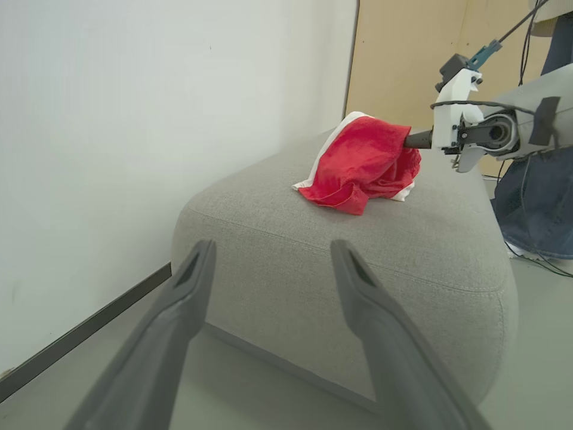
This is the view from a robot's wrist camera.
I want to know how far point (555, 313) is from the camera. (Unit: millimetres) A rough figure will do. 751 millimeters.
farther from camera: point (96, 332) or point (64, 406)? Point (96, 332).
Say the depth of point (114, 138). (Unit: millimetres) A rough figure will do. 585 millimeters.
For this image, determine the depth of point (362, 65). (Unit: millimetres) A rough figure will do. 1650 millimeters.
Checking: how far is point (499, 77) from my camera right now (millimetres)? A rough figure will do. 1377 millimeters.
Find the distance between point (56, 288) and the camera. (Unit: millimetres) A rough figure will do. 548 millimeters.
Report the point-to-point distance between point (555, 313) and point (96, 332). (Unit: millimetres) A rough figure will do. 1136 millimeters.
